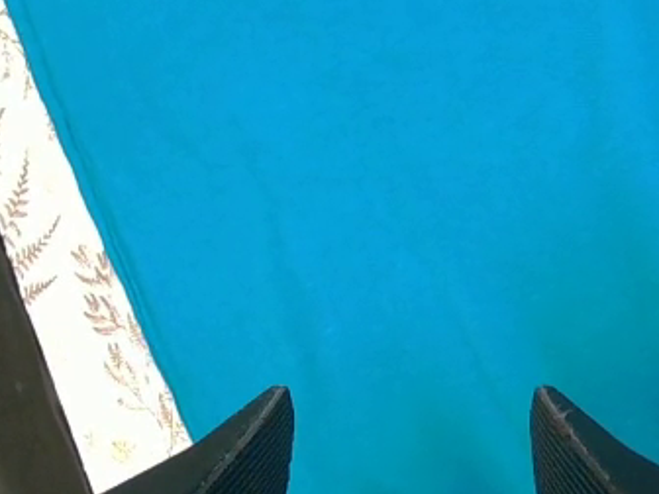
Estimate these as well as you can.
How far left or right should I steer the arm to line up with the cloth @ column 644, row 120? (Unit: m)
0.071 m to the right

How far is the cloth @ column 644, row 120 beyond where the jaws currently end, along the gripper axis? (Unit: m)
0.114 m

